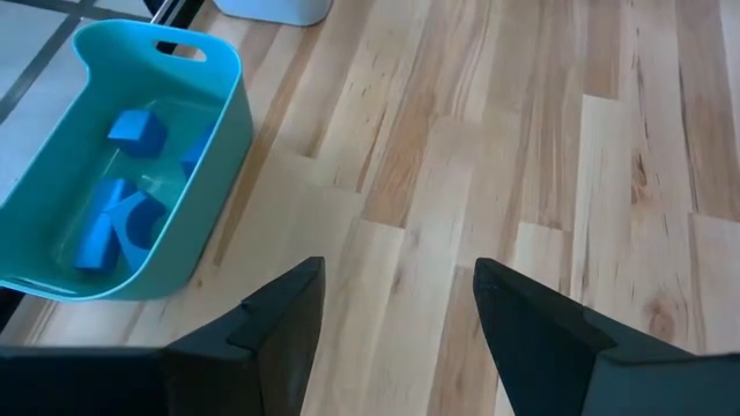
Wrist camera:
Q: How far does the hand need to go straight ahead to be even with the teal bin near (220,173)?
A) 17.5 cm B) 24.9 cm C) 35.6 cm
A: A
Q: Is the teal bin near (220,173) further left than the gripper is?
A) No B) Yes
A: B
